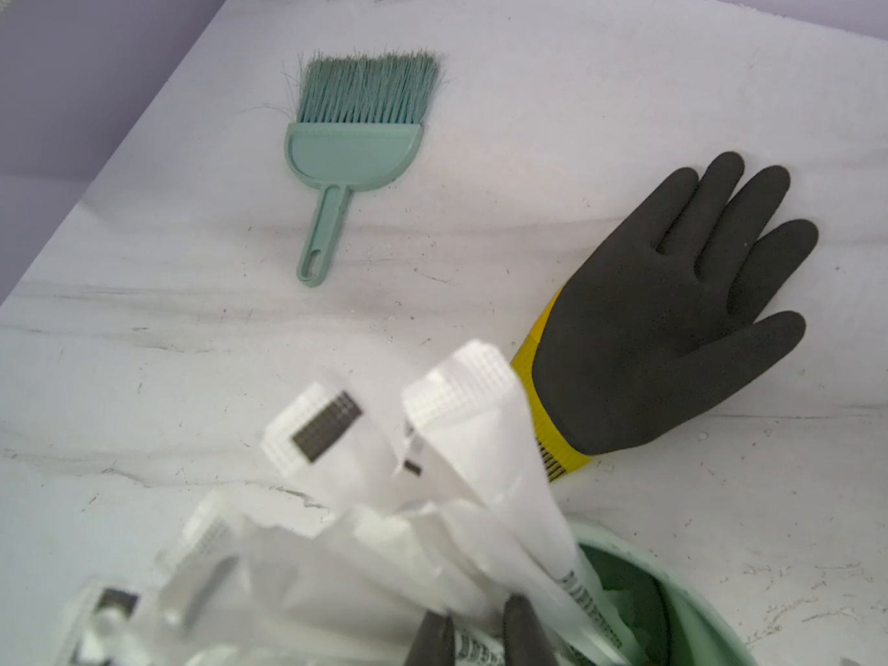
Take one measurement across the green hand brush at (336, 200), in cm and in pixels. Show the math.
Actual size ≈ 19.1 cm
Endpoints: (316, 285), (373, 56)
Size in the image = √((373 − 316)² + (285 − 56)²) = 236 px
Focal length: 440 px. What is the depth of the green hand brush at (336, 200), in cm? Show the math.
Distance from the camera = focal length × actual size / size in the image = 440 × 19.1 / 236 = 35.6 cm
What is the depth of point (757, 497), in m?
0.234
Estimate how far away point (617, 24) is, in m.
0.330
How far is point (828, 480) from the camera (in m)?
0.229
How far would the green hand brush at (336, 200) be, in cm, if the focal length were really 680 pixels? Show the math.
Distance from the camera = focal length × actual size / size in the image = 680 × 19.1 / 236 = 55.0 cm
